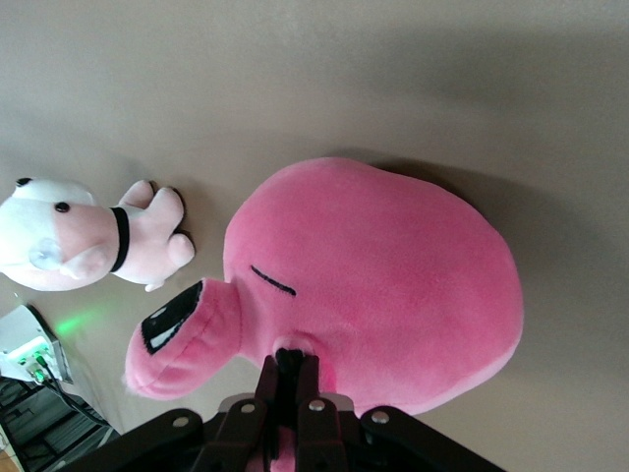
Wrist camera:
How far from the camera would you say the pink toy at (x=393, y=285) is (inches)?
6.9 inches
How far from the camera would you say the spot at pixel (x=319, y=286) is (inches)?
6.8 inches
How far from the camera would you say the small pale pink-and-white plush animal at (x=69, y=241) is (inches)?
13.5 inches
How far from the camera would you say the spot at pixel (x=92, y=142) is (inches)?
20.1 inches
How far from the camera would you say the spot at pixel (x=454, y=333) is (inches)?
6.9 inches
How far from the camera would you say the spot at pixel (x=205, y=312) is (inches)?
6.7 inches
